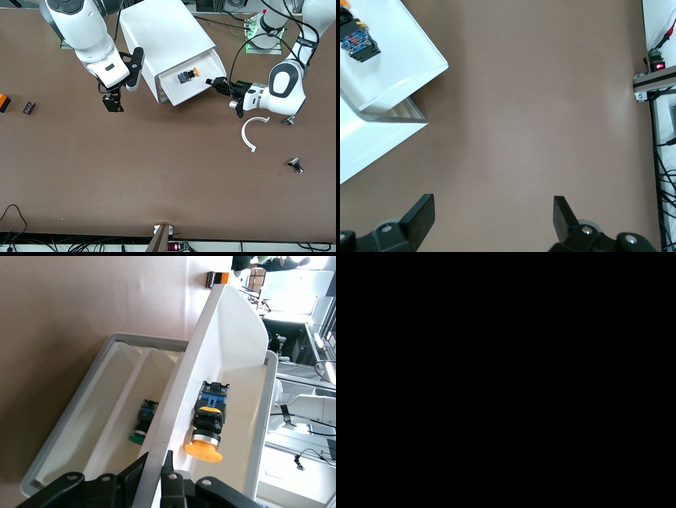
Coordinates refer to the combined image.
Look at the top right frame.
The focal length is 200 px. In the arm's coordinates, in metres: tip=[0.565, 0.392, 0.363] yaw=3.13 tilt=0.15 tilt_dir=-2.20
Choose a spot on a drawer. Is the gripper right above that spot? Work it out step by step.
Drawer: pixel (398, 57)
Going straight down, the gripper lands at: (492, 150)
Offset right in the image ≈ -0.147 m
Offset up in the image ≈ 0.173 m
Image right, in the arm's axes = (cos(yaw), sin(yaw)) = (cos(3.13), sin(3.13)) = (-1.000, 0.012)
Image up, in the arm's axes = (-sin(yaw), cos(yaw)) = (-0.012, -1.000)
Move = offset right × image right + offset up × image up = -0.147 × (-1.000, 0.012) + 0.173 × (-0.012, -1.000) = (0.145, -0.175) m
Target = tip + move = (0.565, 0.392) + (0.145, -0.175) = (0.710, 0.217) m
Length of the move = √(0.145² + (-0.175)²) = 0.227 m
Lined up (within 0.02 m)? 0.227 ≥ 0.02, so no
